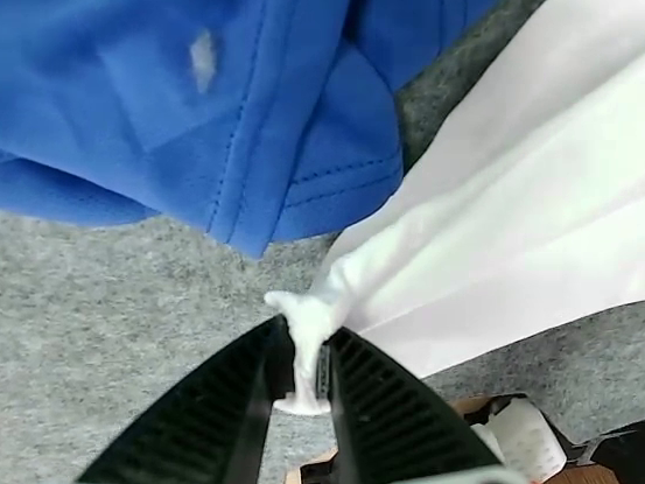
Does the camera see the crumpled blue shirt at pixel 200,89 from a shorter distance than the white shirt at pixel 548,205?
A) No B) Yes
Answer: B
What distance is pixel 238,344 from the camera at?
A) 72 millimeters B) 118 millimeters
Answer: B
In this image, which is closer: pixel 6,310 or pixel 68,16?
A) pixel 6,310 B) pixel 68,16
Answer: B
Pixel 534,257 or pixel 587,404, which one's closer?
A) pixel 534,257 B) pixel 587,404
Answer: A
